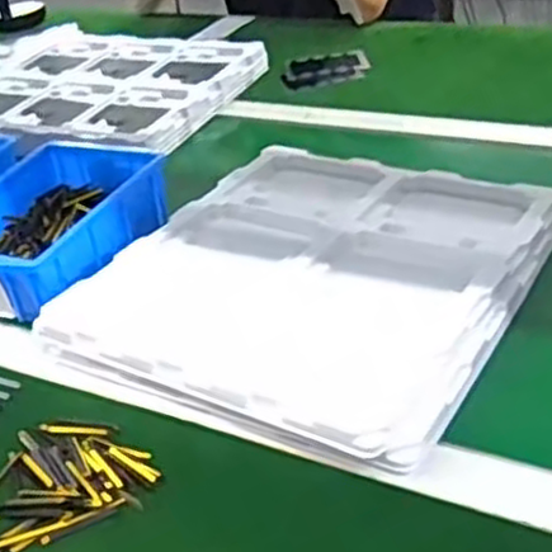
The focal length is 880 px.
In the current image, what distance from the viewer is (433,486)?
499mm

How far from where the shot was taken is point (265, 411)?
20.70 inches

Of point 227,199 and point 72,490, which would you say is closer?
point 72,490

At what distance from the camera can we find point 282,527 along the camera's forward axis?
1.567ft

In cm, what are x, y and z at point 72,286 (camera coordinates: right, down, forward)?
(-15.1, 0.8, 65.0)

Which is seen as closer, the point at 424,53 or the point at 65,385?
the point at 65,385

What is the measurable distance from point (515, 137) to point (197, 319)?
429 mm

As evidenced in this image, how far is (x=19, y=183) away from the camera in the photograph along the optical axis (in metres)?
0.785

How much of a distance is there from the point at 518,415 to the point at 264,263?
0.695 ft

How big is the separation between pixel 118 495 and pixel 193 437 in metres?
0.060

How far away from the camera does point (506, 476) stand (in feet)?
1.646

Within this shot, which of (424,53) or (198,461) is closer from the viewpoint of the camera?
(198,461)

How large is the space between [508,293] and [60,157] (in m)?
0.427

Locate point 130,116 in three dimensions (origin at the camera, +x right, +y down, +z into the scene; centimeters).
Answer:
(-15.9, -17.3, 96.3)

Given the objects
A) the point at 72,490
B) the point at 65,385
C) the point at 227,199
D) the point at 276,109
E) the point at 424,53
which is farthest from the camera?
the point at 424,53

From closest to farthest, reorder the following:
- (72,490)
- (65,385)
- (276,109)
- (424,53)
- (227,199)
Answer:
(72,490)
(65,385)
(227,199)
(276,109)
(424,53)

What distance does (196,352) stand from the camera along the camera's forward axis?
1.890ft

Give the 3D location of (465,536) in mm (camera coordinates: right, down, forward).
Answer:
(100, 138, 469)

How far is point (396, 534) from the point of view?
472 mm

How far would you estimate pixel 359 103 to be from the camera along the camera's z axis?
1004 mm

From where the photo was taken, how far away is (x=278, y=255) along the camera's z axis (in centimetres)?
67.6

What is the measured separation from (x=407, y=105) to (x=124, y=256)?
1.428 feet

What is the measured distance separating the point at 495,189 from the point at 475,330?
18.4cm
